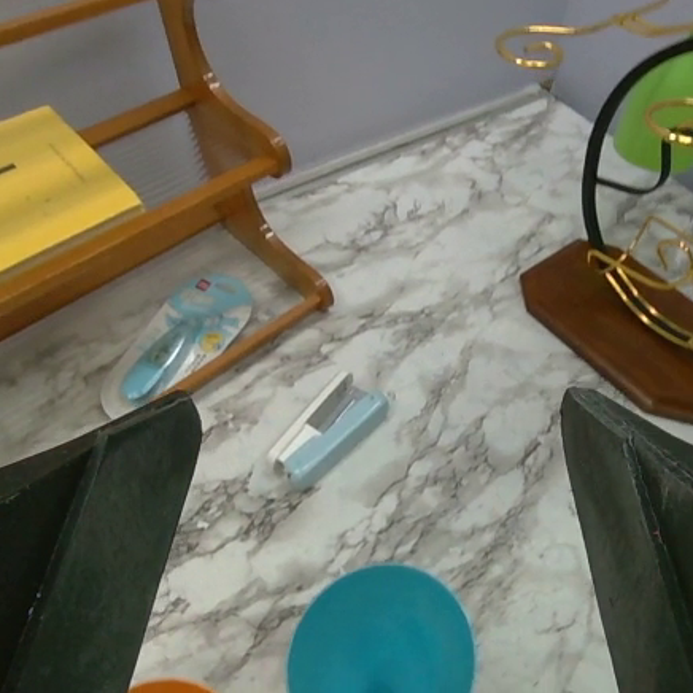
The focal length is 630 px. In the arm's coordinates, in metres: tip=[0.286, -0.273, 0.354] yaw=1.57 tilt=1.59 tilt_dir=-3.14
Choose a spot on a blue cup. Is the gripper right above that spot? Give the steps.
Blue cup: at (388, 634)
Where the gripper would land: (381, 661)
Gap right in the image ≈ 0.004 m
Gap up in the image ≈ 0.007 m
Image right, in the arm's axes = (cos(yaw), sin(yaw)) = (cos(1.57), sin(1.57)) = (0.001, 1.000)
Image up, in the arm's axes = (-sin(yaw), cos(yaw)) = (-1.000, 0.001)
Move = gap right * image right + gap up * image up = 0.004 * (0.001, 1.000) + 0.007 * (-1.000, 0.001) = (-0.007, 0.004) m
New position = tip + move = (0.286, -0.273) + (-0.007, 0.004) = (0.279, -0.269) m
Length of the move = sqrt((-0.007)^2 + 0.004^2) = 0.008 m
Lined up (within 0.02 m)? 0.008 < 0.02, so yes
